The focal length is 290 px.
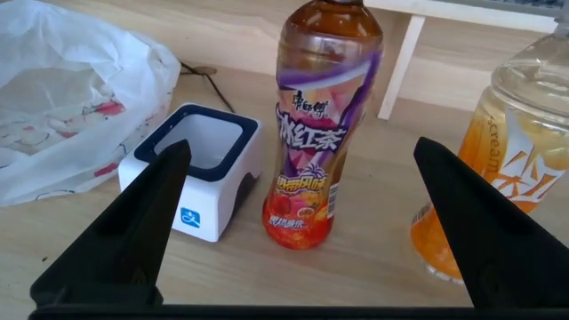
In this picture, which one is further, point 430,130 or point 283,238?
point 430,130

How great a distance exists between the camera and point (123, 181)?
0.844ft

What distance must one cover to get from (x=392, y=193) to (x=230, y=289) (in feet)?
0.69

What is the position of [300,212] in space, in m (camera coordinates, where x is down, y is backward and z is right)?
(0.040, -0.234, 0.016)

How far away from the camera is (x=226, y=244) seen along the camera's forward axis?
265 millimetres

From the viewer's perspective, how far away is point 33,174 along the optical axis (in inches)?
10.82

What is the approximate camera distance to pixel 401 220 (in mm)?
309

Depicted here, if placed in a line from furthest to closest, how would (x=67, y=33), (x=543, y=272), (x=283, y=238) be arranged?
(x=67, y=33) > (x=283, y=238) > (x=543, y=272)

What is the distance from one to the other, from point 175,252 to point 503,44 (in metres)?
0.56

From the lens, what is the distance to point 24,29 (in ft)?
1.31

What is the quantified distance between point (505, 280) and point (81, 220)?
1.021ft

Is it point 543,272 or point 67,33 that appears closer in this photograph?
point 543,272

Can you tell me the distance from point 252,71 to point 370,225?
41.1cm

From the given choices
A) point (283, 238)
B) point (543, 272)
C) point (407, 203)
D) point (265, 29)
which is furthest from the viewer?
point (265, 29)

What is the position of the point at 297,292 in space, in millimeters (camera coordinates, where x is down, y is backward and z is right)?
(105, -238, 14)

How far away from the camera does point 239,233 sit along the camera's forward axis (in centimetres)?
27.6

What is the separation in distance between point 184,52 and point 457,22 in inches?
19.50

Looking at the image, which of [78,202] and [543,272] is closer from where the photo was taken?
[543,272]

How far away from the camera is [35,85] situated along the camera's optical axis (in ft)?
1.44

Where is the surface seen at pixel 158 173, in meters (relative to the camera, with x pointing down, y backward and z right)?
(0.004, -0.101, -0.041)

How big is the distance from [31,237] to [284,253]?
21.8cm

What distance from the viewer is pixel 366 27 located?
0.16 metres

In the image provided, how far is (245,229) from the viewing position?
0.28 meters
